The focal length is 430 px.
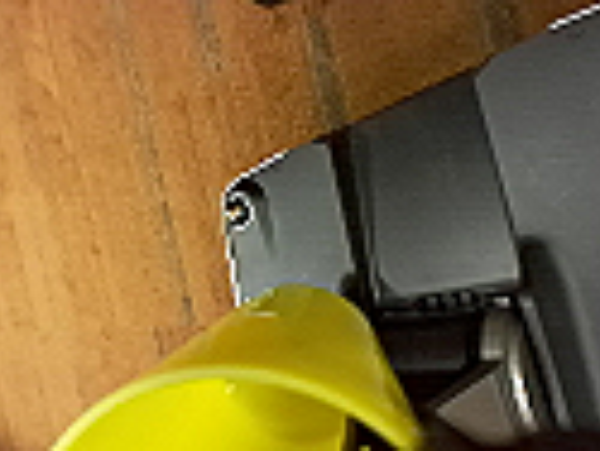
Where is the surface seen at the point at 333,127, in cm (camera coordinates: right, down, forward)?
(6.6, -19.2, 84.1)

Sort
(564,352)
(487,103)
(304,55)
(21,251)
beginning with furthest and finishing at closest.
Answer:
(21,251), (304,55), (487,103), (564,352)

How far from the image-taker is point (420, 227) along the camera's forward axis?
0.506 meters

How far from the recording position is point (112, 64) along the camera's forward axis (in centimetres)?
128.8

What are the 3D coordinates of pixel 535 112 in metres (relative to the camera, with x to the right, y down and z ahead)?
(0.218, -0.105, 0.392)

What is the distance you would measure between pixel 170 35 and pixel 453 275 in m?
0.962

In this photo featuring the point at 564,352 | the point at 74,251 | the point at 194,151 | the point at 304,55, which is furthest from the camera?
the point at 74,251

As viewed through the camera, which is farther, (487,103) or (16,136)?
(16,136)

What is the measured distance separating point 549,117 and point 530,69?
0.161 ft

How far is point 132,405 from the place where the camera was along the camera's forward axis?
13.2cm

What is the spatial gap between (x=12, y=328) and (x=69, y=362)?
1.839 ft

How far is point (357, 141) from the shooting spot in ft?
1.884

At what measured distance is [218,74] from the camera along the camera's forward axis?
1018mm

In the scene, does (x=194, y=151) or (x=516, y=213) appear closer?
(x=516, y=213)

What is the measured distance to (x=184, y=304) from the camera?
1.231 meters

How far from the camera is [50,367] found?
1884 millimetres

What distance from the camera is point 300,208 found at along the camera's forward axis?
22.95 inches

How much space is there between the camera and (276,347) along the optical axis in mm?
126

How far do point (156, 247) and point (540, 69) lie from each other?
1114mm

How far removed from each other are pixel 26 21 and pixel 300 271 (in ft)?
5.239

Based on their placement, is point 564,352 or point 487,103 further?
point 487,103

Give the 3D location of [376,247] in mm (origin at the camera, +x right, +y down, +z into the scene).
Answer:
(97, 27, 544)

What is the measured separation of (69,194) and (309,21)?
3.729 ft
